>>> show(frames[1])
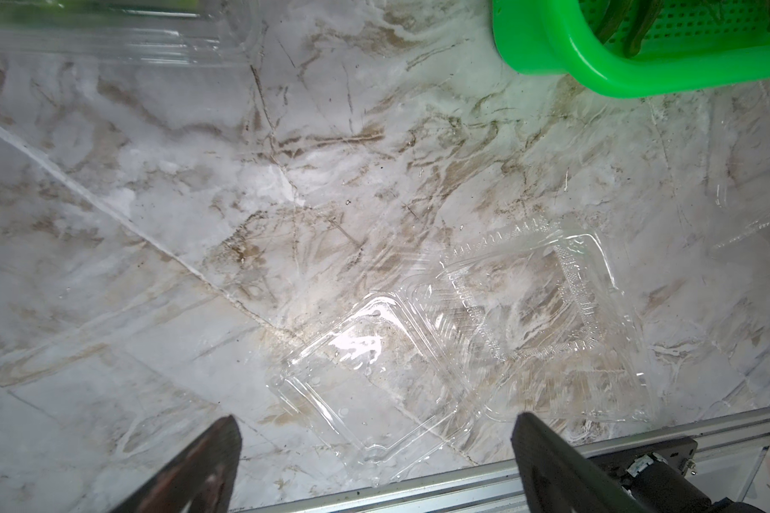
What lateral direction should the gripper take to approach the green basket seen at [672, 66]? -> right
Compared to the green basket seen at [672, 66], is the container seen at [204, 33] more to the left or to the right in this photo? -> left
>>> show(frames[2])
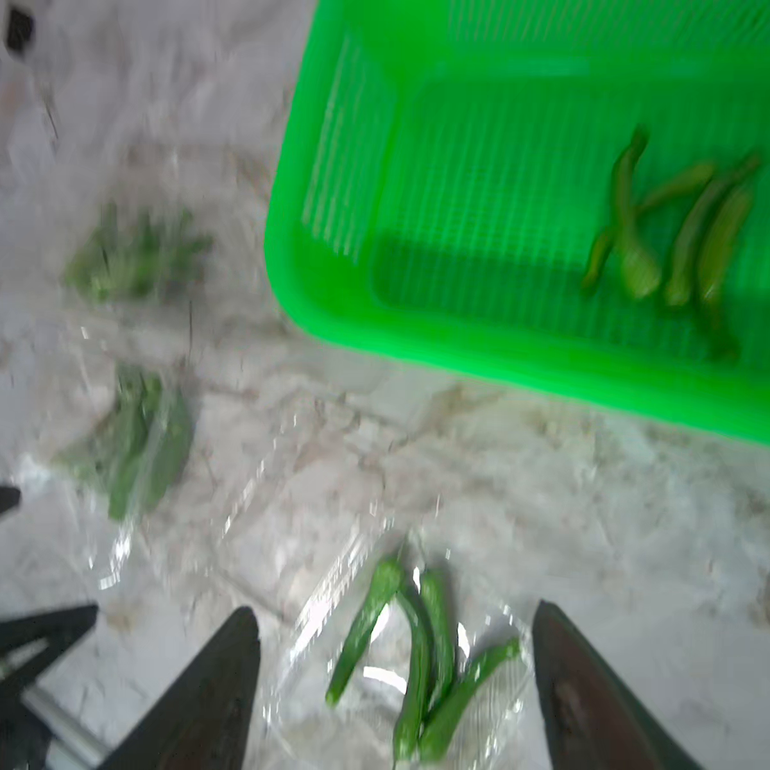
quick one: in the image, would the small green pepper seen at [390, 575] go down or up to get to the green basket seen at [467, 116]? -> up
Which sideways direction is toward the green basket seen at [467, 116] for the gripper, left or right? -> right
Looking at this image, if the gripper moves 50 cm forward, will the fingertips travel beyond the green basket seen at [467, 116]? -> yes
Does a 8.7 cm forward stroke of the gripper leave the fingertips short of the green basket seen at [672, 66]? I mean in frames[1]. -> yes
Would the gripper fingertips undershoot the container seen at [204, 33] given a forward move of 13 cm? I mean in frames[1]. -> yes
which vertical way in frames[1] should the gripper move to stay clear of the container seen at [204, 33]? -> down
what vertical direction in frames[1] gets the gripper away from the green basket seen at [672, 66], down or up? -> down
